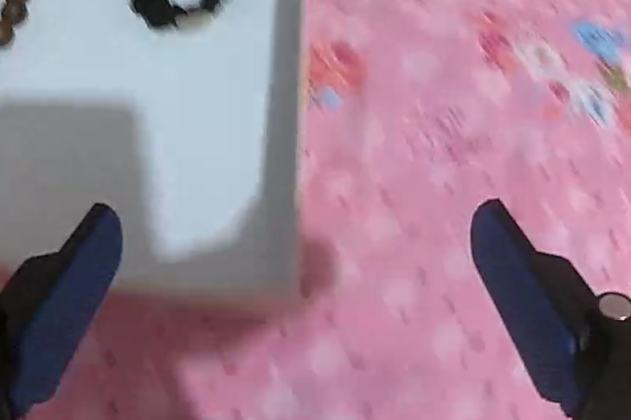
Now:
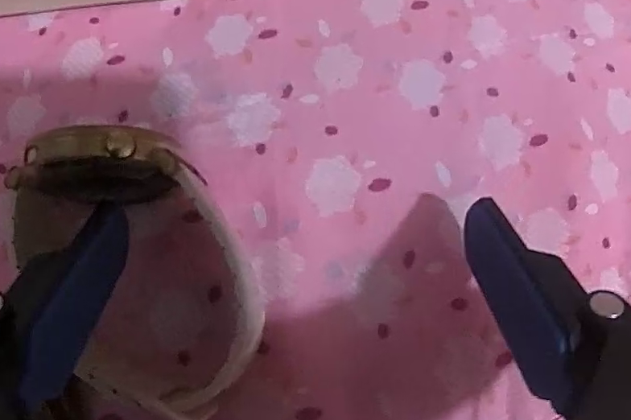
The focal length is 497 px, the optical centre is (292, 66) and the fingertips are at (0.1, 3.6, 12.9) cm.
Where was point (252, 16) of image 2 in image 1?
[346, 347]
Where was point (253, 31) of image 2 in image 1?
[346, 360]
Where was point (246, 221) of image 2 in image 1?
out of view
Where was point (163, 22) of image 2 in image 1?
[270, 342]
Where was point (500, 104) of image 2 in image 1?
out of view
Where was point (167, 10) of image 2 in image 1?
[274, 328]
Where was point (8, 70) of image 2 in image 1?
[129, 354]
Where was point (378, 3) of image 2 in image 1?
[447, 340]
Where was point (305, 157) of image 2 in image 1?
out of view
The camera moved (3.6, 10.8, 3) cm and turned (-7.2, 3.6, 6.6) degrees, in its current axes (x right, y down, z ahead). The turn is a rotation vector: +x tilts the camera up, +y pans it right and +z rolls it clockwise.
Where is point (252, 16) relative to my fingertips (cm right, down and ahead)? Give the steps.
In image 1: (346, 347)
Lens distortion: too large to triangulate
Estimated depth ≈ 16.9 cm
Right of the camera = (x − centre x) × depth / focal length = (252 − 292) × 16.9 / 497 = -1.4 cm
Down from the camera = (y − centre y) × depth / focal length = (16 − 66) × 16.9 / 497 = -1.7 cm
Offset = (right, down, depth) − fingertips = (-1.4, -1.7, 16.9) − (0.1, 3.6, 12.9) = (-1.5, -5.3, 4.0) cm
Would closing now pinch that exact spot? no
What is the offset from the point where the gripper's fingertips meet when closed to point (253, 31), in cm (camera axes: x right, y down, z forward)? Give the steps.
In image 1: (346, 360)
Lens distortion: too large to triangulate
Estimated depth ≈ 16.5 cm
Right of the camera = (x − centre x) × depth / focal length = (253 − 292) × 16.5 / 497 = -1.3 cm
Down from the camera = (y − centre y) × depth / focal length = (31 − 66) × 16.5 / 497 = -1.2 cm
Offset = (right, down, depth) − fingertips = (-1.3, -1.2, 16.5) − (0.1, 3.6, 12.9) = (-1.4, -4.8, 3.6) cm
Would closing now pinch that exact spot? no
